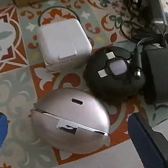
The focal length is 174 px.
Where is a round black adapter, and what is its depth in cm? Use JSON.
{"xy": [112, 74], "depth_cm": 14.4}
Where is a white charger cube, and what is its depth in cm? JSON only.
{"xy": [64, 44], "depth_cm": 15.5}
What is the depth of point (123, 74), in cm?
14.4
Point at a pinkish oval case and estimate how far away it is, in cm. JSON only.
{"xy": [70, 125], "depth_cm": 12.1}
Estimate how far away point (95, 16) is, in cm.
21.1
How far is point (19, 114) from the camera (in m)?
0.153
